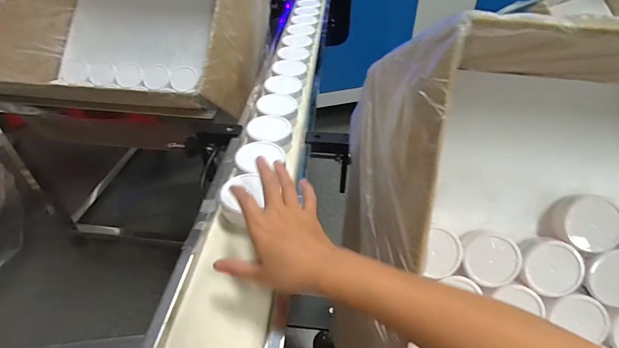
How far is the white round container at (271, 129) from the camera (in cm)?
60.5
